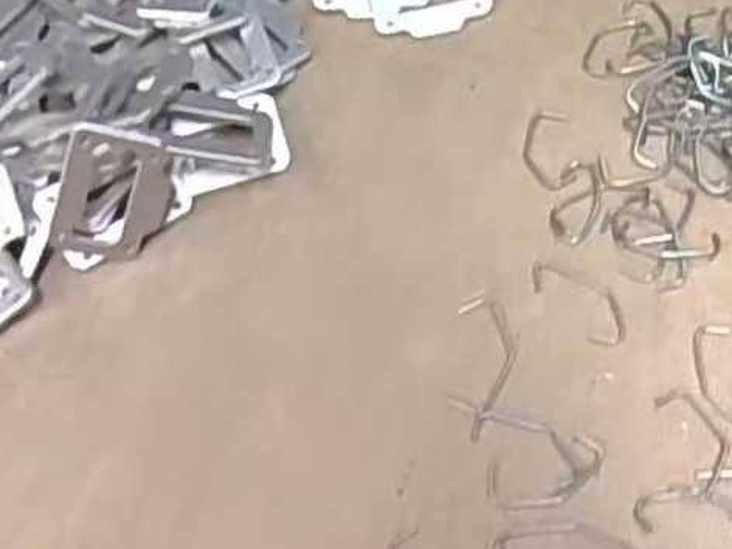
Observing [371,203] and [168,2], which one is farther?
[168,2]

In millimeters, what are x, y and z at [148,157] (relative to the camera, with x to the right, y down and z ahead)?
(-81, -44, 396)

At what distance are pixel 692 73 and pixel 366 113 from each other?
0.135 meters

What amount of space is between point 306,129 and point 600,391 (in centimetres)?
16.7

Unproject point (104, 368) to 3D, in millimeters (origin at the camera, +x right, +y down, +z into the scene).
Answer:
(-95, 34, 388)

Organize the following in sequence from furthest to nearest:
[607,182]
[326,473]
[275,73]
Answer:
[275,73] > [607,182] > [326,473]

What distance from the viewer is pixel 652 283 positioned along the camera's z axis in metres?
0.370

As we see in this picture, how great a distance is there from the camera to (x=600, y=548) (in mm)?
324

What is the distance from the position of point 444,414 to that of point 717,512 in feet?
0.318

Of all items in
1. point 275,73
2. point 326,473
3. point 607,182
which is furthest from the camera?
point 275,73

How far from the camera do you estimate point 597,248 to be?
38.0 cm

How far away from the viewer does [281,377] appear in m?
0.372

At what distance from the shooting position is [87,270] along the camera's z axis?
0.409 meters

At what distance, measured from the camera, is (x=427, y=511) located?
13.39 inches

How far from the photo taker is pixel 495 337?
14.52 inches

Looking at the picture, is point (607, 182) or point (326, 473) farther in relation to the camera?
point (607, 182)

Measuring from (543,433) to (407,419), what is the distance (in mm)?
48

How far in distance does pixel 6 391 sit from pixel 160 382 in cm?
5.8

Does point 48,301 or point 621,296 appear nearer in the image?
point 621,296

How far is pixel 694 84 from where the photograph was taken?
0.404 m

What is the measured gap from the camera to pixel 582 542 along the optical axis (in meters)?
0.326

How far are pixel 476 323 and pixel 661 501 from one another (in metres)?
0.091

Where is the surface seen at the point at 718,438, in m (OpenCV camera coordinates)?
(0.119, 0.055, 0.336)
